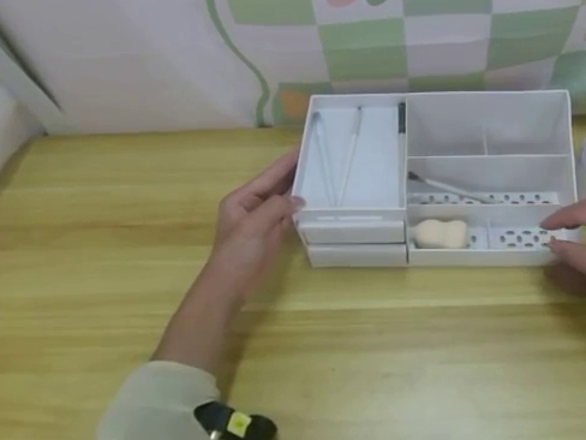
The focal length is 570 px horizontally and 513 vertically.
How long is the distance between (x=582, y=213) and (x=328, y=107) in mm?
278

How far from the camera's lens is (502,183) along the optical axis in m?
0.587

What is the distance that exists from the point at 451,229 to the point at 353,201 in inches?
4.16

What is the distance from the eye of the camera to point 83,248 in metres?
0.642

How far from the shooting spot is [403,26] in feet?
1.762

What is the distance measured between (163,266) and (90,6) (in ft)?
0.941

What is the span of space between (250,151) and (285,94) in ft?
0.334

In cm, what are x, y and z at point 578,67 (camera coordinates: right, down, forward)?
(31.2, -18.4, 57.5)

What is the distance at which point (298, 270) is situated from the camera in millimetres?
583

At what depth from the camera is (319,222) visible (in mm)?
502

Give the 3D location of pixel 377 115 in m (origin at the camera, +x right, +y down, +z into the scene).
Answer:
(0.084, -0.117, 0.567)

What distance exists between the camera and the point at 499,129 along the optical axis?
22.47 inches

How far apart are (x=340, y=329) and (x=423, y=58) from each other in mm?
309

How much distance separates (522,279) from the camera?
51.7 cm

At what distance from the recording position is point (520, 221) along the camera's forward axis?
0.554 meters

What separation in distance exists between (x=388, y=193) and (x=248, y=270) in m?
0.140

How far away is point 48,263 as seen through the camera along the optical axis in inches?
25.01

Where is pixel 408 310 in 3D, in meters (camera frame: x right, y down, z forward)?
(0.106, 0.092, 0.528)
